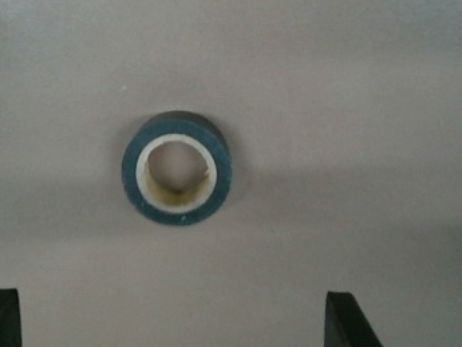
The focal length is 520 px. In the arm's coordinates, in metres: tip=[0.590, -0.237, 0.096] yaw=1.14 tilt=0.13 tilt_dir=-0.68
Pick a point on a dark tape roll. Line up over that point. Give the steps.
Dark tape roll: pixel (181, 168)
Where the gripper would land: (189, 220)
Error right in the image ≈ -0.005 m
Error up in the image ≈ 0.022 m
Image right, in the arm's axes = (cos(yaw), sin(yaw)) = (cos(1.14), sin(1.14)) = (0.418, 0.909)
Image up, in the arm's axes = (-sin(yaw), cos(yaw)) = (-0.909, 0.418)
Move = error right * image right + error up * image up = -0.005 * (0.418, 0.909) + 0.022 * (-0.909, 0.418) = (-0.022, 0.005) m
Goal = tip + move = (0.590, -0.237) + (-0.022, 0.005) = (0.568, -0.232) m
Length of the move = sqrt((-0.022)^2 + 0.005^2) = 0.023 m
Lined up already (within 0.02 m)? 0.023 >= 0.02, so no
